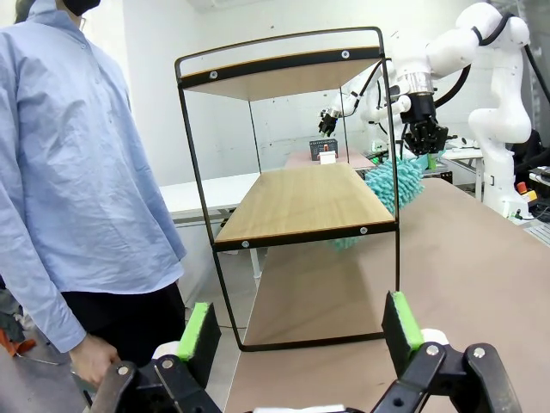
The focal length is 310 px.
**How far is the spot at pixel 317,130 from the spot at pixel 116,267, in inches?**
roughly 130.3 in

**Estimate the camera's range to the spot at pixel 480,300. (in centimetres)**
Its depth is about 38.1 cm.

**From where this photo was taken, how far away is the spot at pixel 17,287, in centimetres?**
Roughly 32.7 cm from the viewpoint.

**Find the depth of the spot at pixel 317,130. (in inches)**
139.2 in.

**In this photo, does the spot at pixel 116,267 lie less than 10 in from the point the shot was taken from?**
no

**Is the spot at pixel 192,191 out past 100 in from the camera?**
no

